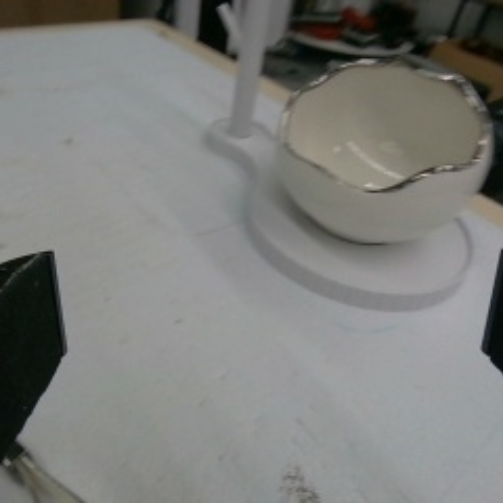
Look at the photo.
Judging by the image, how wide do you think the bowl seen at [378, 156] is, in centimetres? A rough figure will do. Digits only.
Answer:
12
